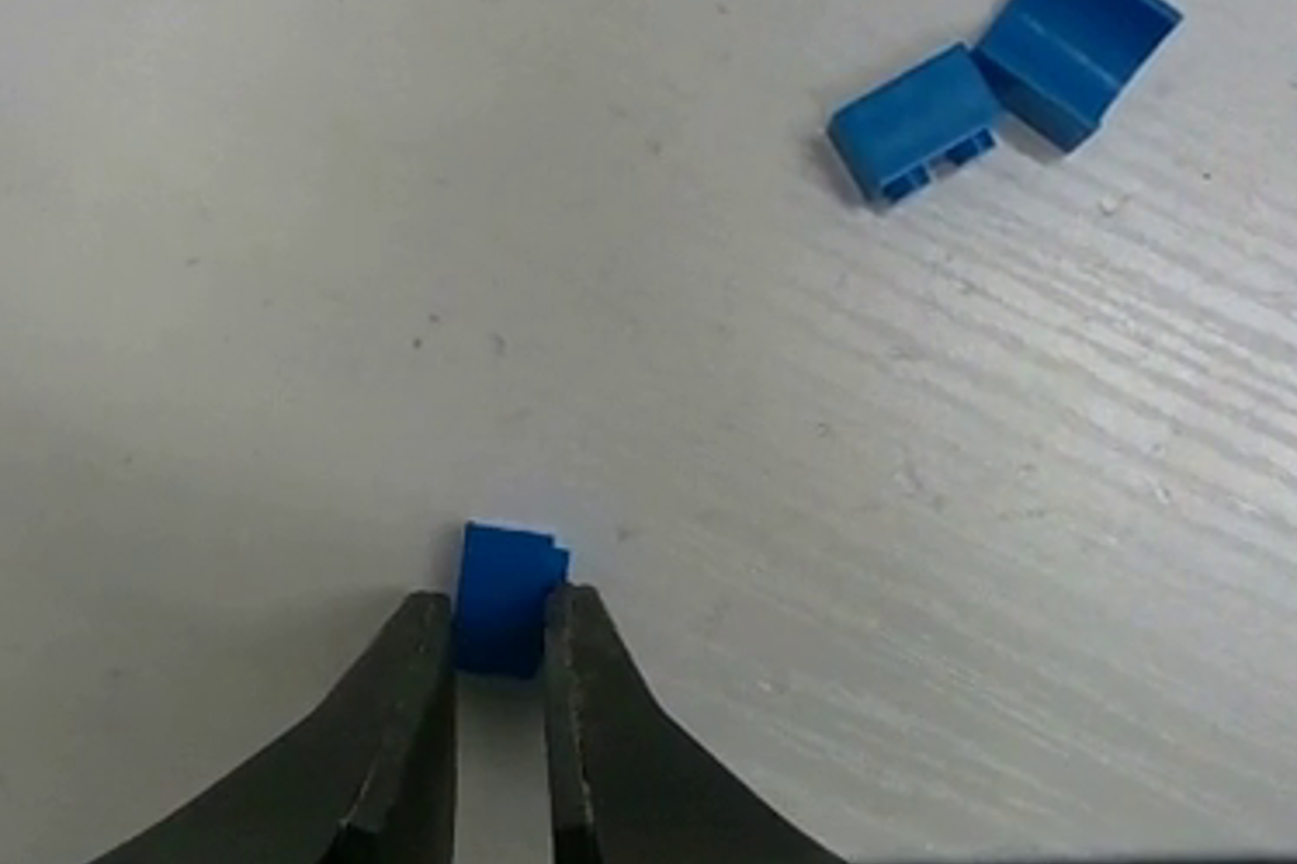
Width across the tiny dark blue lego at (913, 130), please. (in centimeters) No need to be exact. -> 1
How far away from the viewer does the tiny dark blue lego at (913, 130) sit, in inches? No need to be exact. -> 6
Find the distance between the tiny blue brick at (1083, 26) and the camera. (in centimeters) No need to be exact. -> 15
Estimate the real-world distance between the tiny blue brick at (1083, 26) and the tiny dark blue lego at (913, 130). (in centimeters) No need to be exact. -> 2
